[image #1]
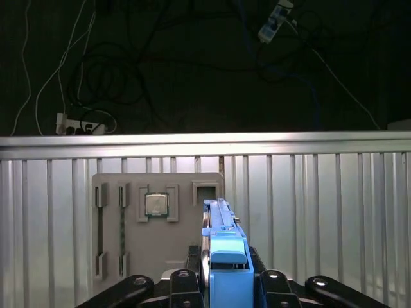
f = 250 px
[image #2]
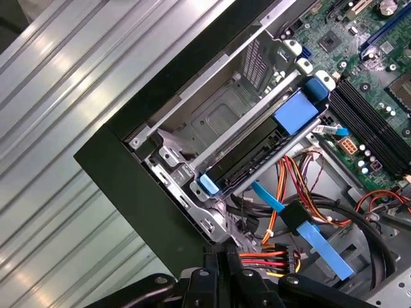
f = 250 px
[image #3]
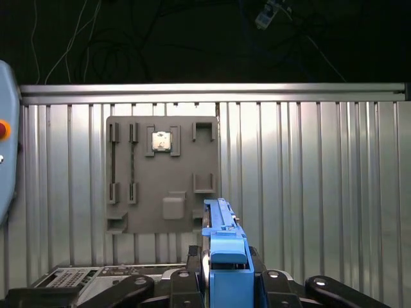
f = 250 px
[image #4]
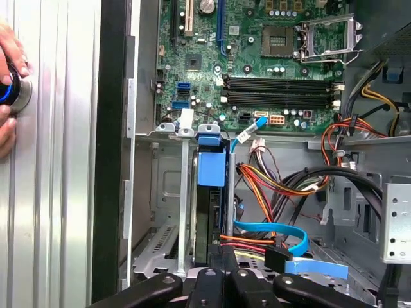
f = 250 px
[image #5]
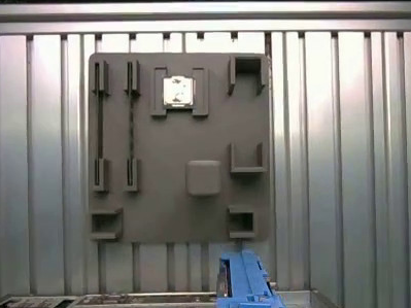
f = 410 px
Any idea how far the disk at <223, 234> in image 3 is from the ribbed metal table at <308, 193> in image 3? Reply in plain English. Just about 40.5 cm.
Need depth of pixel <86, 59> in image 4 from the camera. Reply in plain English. Close to 36.5 cm.
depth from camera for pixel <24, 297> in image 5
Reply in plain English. Approximately 44.6 cm.
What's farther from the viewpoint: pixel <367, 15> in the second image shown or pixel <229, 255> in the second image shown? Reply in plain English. My answer is pixel <367, 15> in the second image shown.
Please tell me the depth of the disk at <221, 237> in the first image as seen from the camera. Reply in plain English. I'd say 13.3 cm.
